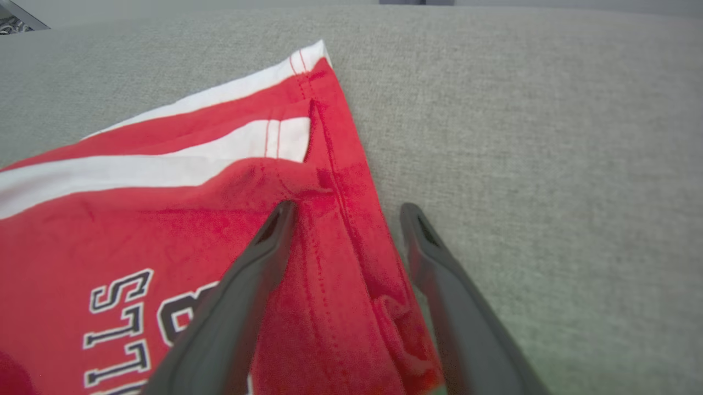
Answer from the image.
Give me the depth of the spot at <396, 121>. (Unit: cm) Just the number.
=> 11.3
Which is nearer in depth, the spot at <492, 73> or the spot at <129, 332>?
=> spot at <129, 332>
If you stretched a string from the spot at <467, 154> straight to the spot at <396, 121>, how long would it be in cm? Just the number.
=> 3.1
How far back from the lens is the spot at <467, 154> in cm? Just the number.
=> 10.2
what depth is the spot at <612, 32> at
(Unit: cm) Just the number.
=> 11.9
